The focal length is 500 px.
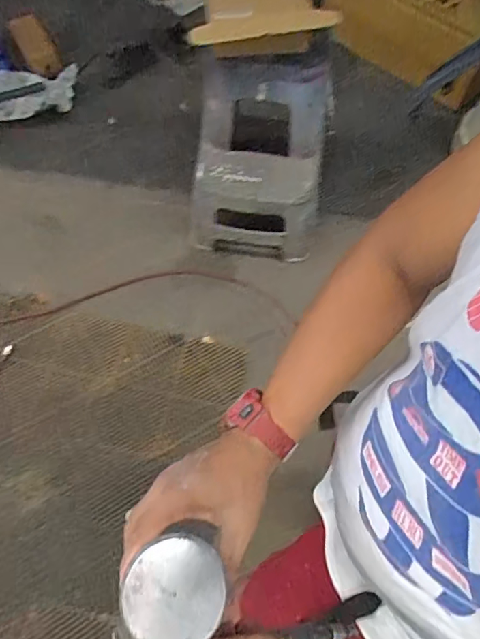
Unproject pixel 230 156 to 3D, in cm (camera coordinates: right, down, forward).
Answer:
(-3.2, -52.0, 158.7)

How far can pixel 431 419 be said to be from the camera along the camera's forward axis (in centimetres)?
34.6

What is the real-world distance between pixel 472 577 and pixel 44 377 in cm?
143.1

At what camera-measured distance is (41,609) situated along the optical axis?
1.263 metres

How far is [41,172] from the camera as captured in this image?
1.793 meters

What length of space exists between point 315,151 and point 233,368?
28.80 inches

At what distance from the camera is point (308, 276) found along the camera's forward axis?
1.803 metres

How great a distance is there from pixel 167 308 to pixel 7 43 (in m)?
1.491

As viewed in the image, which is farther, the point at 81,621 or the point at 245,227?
the point at 245,227

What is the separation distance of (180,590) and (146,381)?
3.962 ft

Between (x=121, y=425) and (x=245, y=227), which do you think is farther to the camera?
(x=245, y=227)

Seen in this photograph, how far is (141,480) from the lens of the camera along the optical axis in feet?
4.766

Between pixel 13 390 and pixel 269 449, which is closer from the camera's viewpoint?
pixel 269 449

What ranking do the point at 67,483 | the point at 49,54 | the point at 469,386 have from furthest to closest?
the point at 49,54 > the point at 67,483 > the point at 469,386

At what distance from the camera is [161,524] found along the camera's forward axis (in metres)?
0.437

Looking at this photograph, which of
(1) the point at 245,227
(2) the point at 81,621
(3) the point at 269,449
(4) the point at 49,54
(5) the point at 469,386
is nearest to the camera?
(5) the point at 469,386

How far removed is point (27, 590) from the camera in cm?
128.5

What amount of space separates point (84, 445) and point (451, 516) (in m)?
1.313

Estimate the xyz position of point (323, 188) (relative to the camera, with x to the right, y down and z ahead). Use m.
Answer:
(0.275, -0.433, 1.641)

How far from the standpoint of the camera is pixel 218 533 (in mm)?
436

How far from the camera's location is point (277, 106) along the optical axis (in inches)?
62.81

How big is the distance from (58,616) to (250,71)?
1.517m

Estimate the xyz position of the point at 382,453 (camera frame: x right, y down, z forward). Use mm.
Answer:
(118, 111, 412)
